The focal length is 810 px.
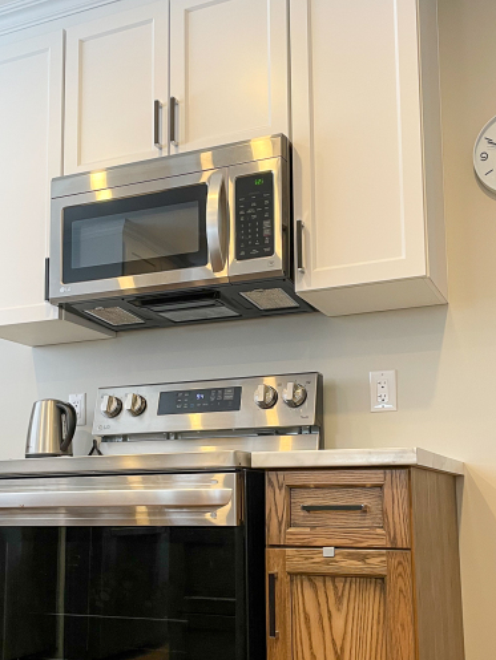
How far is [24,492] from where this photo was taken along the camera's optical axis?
6.45ft

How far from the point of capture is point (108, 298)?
7.71 ft

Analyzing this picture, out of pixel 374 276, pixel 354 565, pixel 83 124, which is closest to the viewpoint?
pixel 354 565

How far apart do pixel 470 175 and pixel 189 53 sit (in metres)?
0.89

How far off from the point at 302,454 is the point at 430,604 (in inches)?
17.5

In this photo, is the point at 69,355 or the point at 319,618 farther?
the point at 69,355

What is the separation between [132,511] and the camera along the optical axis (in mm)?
1834

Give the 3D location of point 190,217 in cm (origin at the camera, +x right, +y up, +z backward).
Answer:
(-16, 31, -228)

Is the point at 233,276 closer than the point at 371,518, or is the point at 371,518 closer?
the point at 371,518

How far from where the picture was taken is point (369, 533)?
1678mm

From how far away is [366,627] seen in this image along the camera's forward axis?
1.64 m

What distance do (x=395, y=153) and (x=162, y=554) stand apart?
3.90 feet

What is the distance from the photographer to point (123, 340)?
2716 millimetres

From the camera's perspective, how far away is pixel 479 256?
7.65 feet

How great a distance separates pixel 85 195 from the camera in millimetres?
2430

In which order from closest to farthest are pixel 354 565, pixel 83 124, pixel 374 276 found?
1. pixel 354 565
2. pixel 374 276
3. pixel 83 124

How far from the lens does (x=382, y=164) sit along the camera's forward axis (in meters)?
2.18

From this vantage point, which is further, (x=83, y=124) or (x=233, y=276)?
(x=83, y=124)

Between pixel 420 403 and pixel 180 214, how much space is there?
864mm

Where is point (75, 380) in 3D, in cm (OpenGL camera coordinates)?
(-60, -17, -276)

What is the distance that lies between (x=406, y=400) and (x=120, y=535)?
924mm

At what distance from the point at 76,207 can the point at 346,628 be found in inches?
57.2

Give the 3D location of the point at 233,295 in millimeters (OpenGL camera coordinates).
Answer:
(-42, 96, -2301)
